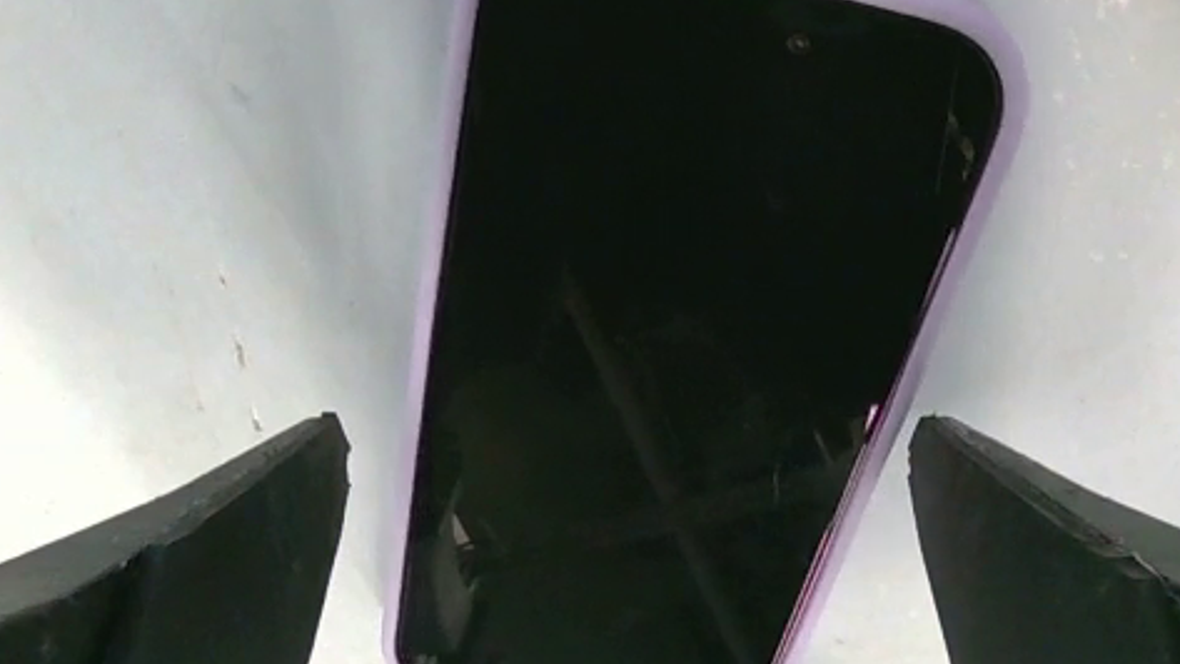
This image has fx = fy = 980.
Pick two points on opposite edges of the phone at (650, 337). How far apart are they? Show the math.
Physical span ≈ 8.0 cm
Endpoints: (426, 275), (905, 408)
Span in the image = √((905 - 426)² + (408 - 275)²) = 497 px
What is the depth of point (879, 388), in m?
0.151
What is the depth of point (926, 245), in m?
0.139
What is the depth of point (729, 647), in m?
0.176
